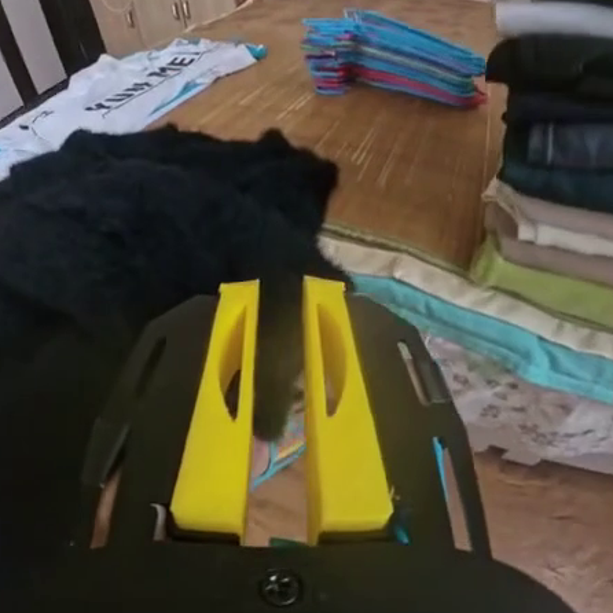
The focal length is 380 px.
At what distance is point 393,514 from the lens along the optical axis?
6.2 cm

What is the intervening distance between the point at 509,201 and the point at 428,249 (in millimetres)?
109

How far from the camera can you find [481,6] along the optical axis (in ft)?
4.481

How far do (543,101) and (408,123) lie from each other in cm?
41.4

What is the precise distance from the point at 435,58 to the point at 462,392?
1.728ft

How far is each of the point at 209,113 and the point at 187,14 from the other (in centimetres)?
169.3

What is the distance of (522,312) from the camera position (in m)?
0.373

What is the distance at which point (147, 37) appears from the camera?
188.3cm

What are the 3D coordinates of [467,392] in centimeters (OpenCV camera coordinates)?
(21.0, 11.2, 47.2)

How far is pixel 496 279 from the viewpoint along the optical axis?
362 mm

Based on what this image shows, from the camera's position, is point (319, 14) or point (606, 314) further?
point (319, 14)

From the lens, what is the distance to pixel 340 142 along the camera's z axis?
0.560 m

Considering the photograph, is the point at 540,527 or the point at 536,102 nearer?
the point at 536,102

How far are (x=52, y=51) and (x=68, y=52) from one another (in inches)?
5.88

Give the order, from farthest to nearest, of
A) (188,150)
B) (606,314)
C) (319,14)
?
(319,14)
(188,150)
(606,314)

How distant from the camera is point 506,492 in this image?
71.8cm

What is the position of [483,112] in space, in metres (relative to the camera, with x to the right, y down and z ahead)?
(0.340, -0.361, 0.633)

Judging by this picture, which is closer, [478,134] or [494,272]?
[494,272]

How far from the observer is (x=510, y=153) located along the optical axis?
0.259 m

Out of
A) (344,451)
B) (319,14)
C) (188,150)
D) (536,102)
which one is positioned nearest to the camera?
(344,451)

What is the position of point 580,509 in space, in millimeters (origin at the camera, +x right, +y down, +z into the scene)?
(610, 449, 664)

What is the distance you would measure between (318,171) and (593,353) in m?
0.381

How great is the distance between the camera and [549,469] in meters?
0.730
